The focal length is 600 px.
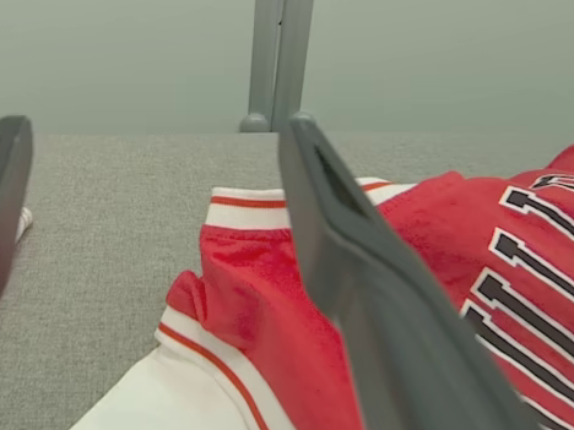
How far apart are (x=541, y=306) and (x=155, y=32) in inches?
23.07

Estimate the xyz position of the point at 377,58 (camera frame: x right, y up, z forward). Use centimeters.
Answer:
(11.9, 21.0, 82.1)

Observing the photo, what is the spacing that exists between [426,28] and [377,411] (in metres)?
0.800

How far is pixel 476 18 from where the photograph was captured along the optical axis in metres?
0.821

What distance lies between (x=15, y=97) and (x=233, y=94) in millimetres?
294

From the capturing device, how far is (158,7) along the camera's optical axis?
70.9cm

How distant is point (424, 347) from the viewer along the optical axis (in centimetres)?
7.5

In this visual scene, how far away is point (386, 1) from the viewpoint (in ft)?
2.558

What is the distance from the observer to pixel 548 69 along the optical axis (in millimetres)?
889

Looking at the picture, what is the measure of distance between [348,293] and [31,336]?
0.246 metres

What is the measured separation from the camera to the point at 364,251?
0.084 metres

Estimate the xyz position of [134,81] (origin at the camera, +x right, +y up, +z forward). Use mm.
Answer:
(-195, 173, 754)

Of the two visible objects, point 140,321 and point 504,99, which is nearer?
point 140,321

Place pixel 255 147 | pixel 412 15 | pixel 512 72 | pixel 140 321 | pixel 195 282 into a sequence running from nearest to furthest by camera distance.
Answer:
pixel 195 282 → pixel 140 321 → pixel 255 147 → pixel 412 15 → pixel 512 72

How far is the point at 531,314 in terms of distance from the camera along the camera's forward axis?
0.880 ft

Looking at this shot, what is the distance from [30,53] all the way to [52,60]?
0.030 meters

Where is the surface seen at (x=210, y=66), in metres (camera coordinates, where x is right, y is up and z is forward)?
(-0.096, 0.194, 0.771)

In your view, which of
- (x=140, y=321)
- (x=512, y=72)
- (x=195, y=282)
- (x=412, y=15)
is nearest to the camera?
(x=195, y=282)

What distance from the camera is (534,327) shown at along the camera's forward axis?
26.9 centimetres

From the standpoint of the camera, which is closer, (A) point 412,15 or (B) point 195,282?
(B) point 195,282

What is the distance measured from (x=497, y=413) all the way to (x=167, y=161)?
394mm

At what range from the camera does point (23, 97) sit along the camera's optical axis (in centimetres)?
72.4
